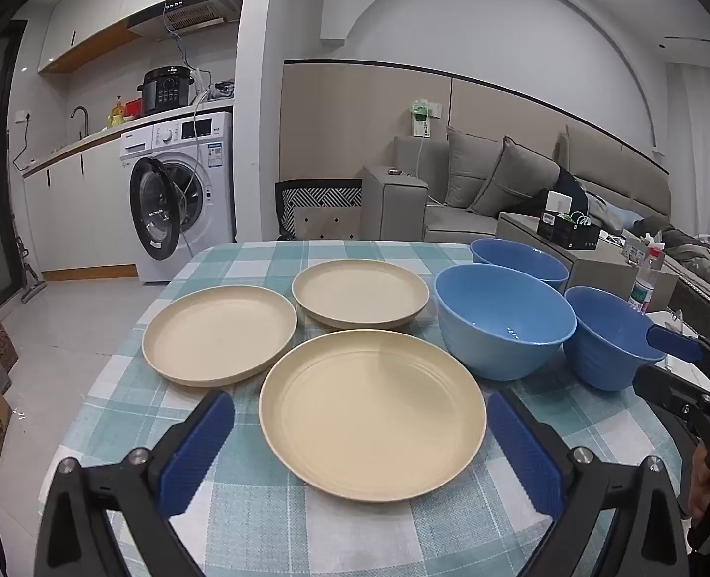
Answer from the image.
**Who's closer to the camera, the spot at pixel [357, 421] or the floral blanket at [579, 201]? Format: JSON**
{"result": null}

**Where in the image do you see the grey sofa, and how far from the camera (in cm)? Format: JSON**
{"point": [501, 183], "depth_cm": 133}

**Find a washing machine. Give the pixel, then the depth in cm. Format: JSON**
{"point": [187, 197], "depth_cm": 122}

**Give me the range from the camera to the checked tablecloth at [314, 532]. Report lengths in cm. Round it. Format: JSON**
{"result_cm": 16}

